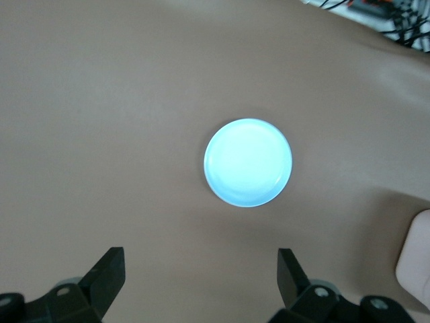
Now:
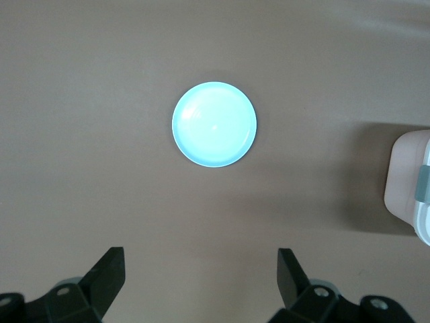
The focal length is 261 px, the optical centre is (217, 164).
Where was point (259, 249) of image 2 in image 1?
[263, 297]
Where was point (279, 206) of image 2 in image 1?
hidden
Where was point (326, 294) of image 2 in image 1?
on the gripper
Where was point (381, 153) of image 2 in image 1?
[399, 223]
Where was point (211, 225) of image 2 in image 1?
[220, 263]
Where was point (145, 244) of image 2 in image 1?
[145, 271]
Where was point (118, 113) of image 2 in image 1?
[150, 128]
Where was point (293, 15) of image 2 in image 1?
[345, 73]
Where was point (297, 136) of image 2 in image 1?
[324, 191]
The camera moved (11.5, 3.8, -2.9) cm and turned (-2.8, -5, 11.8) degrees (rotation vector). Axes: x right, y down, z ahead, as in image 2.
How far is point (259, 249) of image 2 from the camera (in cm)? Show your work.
In image 1: (263, 297)
Lens distortion: small
Without the rotation = (263, 297) rotated by (2.8, 5, -11.8) degrees = (311, 270)
Disparity in x = 311 − 259 = 52 px
Pixels from centre = 311 − 217 = 94 px
Depth = (focal length × move right − pixels from centre × move ahead) / disparity = (261 × 11.5 − 94 × (-2.9)) / 52 = (3001.5 − (-272.6)) / 52 = 3274.1 / 52 = 63.0 cm
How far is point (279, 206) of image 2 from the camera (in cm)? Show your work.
In image 1: hidden, so can't triangulate
Depth ≈ 61.1 cm
